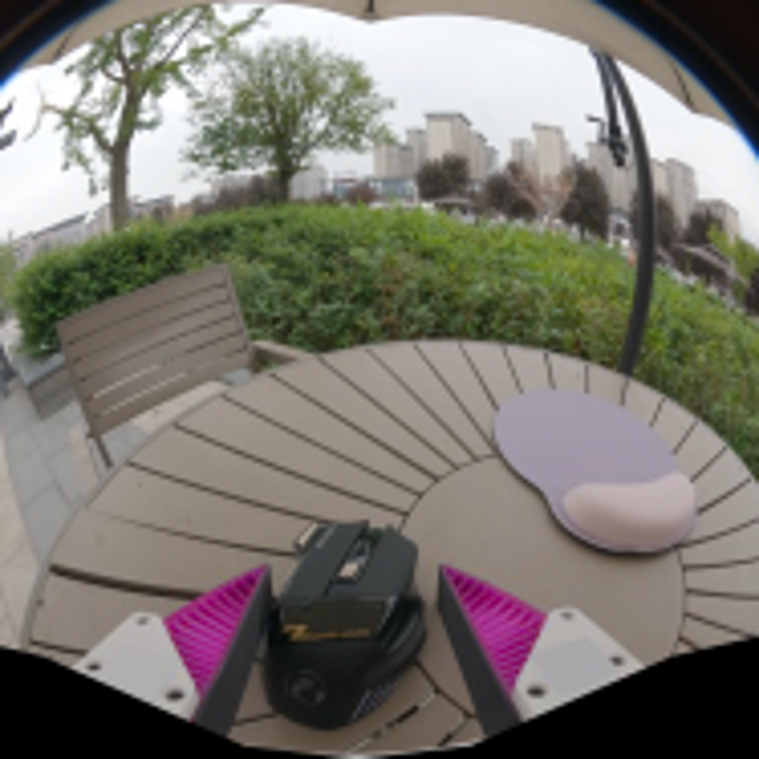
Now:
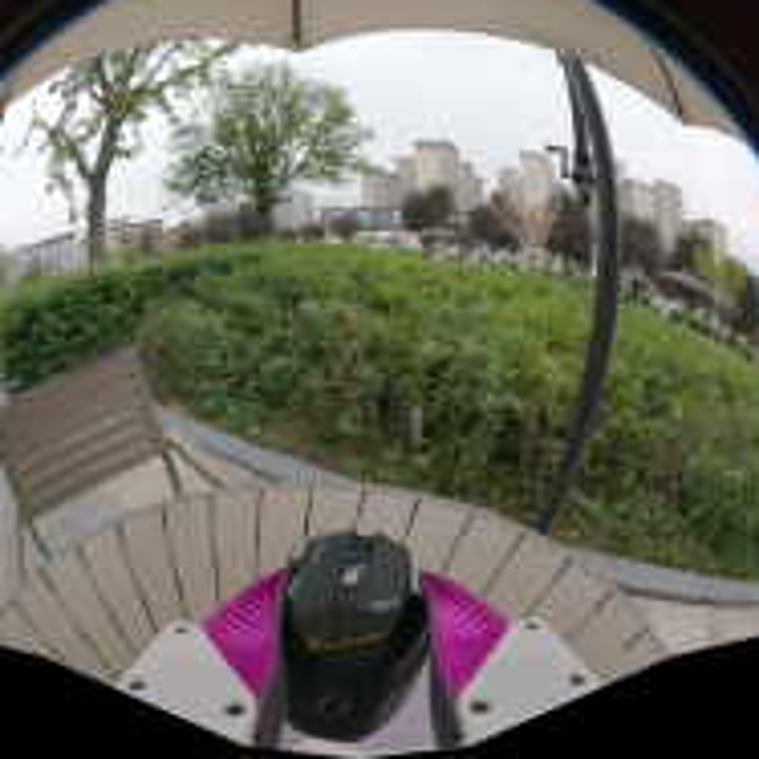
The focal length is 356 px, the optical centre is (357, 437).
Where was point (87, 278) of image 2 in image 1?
[119, 238]
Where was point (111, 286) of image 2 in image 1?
[144, 245]
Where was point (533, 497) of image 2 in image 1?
hidden
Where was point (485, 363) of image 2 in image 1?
[534, 301]
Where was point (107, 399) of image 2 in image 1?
[197, 308]
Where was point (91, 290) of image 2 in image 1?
[123, 250]
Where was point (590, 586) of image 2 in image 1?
[681, 413]
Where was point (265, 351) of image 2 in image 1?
[312, 297]
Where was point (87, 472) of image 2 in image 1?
[171, 380]
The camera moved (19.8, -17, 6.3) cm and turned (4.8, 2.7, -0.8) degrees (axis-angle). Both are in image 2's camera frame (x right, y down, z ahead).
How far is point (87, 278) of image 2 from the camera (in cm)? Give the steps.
Same point in image 1: (119, 238)
Lens distortion: too large to triangulate
Depth by eye ≈ 216.7 cm
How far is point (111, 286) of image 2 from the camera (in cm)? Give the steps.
Same point in image 1: (144, 245)
Lens distortion: too large to triangulate
Depth by eye ≈ 243.0 cm
